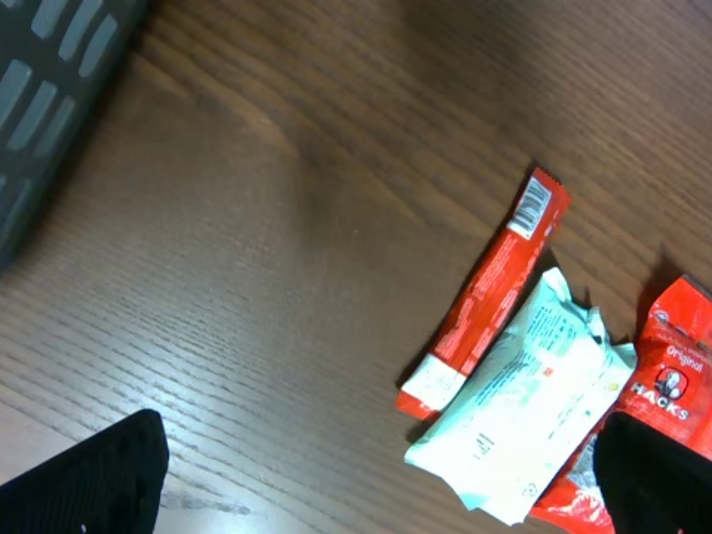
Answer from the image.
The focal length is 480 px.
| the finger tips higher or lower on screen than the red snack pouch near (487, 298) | Lower. |
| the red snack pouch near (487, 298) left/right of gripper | Right. |
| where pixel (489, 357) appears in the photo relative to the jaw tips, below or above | Above. |
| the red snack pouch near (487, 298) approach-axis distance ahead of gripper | 16.3 centimeters. |
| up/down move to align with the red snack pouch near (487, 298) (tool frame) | Down by 6.1 centimeters. |
